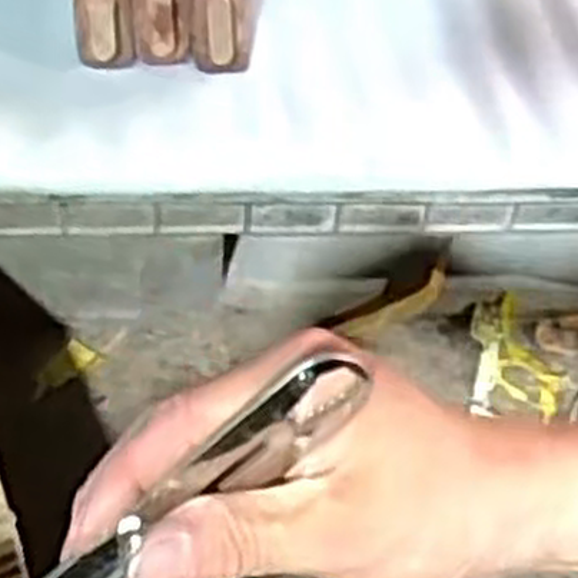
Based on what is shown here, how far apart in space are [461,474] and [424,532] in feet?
0.066

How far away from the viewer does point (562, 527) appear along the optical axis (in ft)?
1.115

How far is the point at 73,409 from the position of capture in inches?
33.38

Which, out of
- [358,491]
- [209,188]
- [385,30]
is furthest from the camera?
[385,30]

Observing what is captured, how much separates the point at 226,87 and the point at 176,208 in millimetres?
114

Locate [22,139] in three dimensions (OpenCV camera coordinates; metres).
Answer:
(-0.177, -0.099, 0.756)

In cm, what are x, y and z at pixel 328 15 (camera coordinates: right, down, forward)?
(3.1, -21.2, 87.6)

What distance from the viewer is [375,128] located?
81.0 cm

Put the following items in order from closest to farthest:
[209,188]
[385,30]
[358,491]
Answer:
[358,491], [209,188], [385,30]

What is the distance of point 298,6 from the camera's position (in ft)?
2.884

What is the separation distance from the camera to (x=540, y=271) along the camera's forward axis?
2.950 ft

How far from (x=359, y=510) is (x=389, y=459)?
0.64 inches

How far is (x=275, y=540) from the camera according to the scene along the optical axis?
32.9 centimetres

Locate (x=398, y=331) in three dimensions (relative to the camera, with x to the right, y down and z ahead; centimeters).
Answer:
(8.4, 3.2, 89.1)

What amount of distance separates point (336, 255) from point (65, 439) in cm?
24.3

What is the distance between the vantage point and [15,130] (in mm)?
762

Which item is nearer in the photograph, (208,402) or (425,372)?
(208,402)

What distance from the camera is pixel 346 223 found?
782 millimetres

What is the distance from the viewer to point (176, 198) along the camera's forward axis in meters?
0.746

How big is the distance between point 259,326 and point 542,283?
22.4cm

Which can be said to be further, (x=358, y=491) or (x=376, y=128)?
(x=376, y=128)

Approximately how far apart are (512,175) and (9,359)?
399 millimetres

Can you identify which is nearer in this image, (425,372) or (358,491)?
(358,491)
